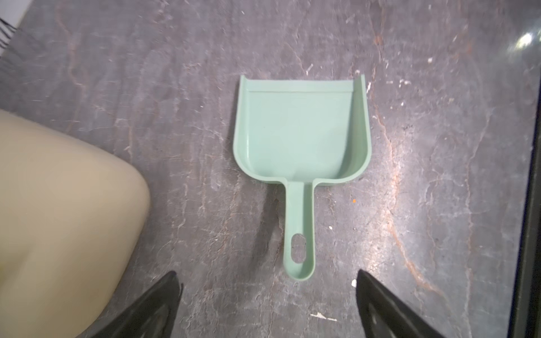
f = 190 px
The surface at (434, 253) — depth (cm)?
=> 19.0cm
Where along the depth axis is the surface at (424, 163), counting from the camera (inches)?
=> 8.1in
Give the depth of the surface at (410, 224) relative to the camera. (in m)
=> 0.196m
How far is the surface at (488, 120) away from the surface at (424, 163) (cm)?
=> 8.4cm
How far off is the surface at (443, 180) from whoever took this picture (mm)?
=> 200mm
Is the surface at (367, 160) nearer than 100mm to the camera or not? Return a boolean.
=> false
